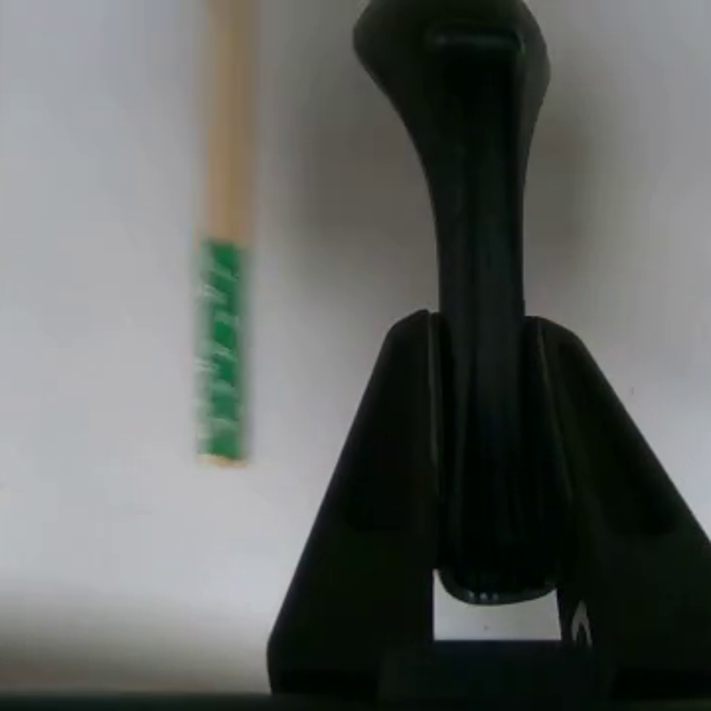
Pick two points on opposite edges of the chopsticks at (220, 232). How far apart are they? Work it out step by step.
Actual size ≈ 1.6 cm
Edge pixels: (202, 232), (251, 233)
Size in the image = √((251 − 202)² + (233 − 232)²) = 49 px
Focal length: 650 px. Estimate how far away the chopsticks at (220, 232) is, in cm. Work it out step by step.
Depth = focal length × actual size ÷ size in the image = 650 × 1.6 ÷ 49 = 21.2 cm
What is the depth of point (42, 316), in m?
0.216
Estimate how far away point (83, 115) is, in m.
0.207
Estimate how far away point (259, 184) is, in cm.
20.6
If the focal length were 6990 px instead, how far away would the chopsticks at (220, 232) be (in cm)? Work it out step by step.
Depth = focal length × actual size ÷ size in the image = 6990 × 1.6 ÷ 49 = 228.2 cm
